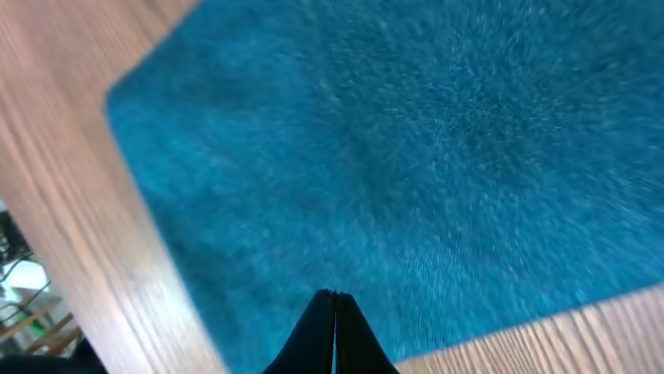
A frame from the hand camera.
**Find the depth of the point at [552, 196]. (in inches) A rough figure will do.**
6 inches or so.

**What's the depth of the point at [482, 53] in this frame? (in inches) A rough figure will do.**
Estimated at 5 inches.

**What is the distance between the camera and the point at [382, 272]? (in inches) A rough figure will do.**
Around 7 inches.

